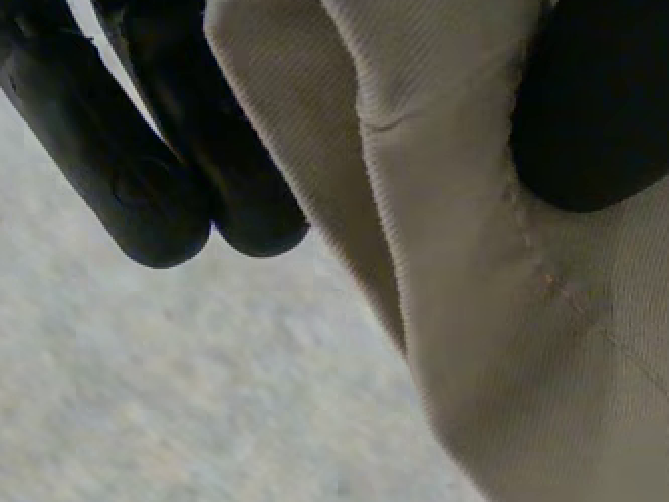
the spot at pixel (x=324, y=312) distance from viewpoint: 0.514 m
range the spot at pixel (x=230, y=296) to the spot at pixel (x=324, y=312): 0.062 m
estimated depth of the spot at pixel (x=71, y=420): 0.481 m
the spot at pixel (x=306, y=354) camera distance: 0.511 m
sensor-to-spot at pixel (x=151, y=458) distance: 0.490 m
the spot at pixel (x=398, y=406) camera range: 0.520 m
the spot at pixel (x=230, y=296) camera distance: 0.503 m
